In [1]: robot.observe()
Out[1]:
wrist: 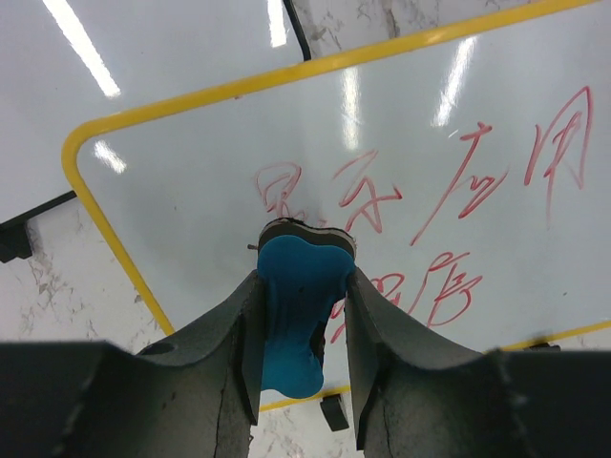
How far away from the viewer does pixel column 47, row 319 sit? 30.4 centimetres
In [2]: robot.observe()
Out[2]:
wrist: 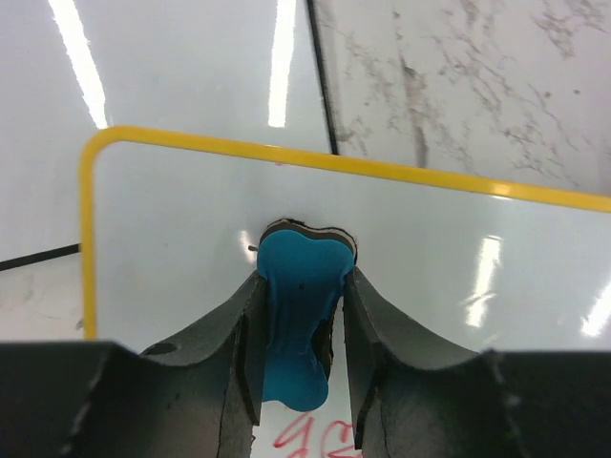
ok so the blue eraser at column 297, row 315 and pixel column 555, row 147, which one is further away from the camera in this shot pixel column 555, row 147
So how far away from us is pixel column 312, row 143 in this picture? 24.4 centimetres
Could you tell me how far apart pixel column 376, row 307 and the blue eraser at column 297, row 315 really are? 4.0 centimetres
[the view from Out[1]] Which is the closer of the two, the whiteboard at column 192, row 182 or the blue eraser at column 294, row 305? the blue eraser
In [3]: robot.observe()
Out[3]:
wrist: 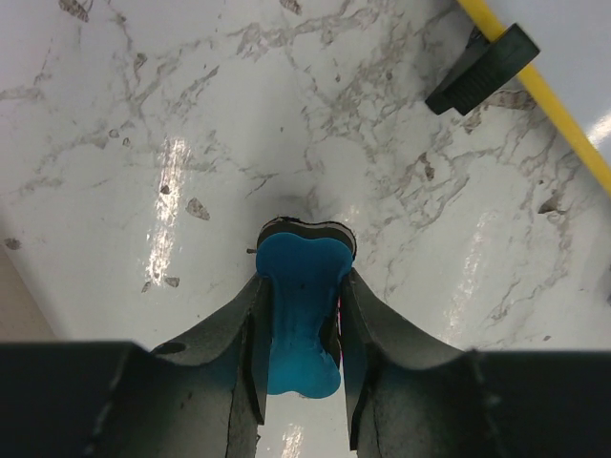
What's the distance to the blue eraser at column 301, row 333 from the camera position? 13.6 centimetres
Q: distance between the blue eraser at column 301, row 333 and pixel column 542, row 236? 13.3 centimetres
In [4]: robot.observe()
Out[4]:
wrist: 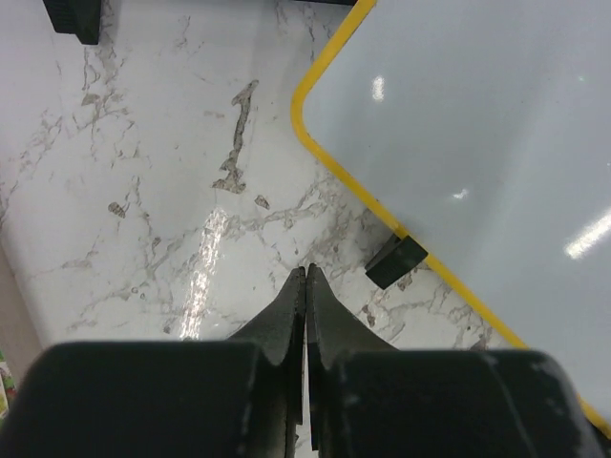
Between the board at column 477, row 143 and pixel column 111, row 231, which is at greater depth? pixel column 111, row 231
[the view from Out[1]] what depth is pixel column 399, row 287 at 21.7 centimetres
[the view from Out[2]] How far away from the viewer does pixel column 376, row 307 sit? 10.5 centimetres
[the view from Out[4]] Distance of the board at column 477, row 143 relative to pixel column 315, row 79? 7.4 centimetres
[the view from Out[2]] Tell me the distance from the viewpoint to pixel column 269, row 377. 14.4 centimetres
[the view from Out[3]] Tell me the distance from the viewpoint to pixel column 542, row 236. 18.4 centimetres
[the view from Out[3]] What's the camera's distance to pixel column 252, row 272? 16.7 centimetres
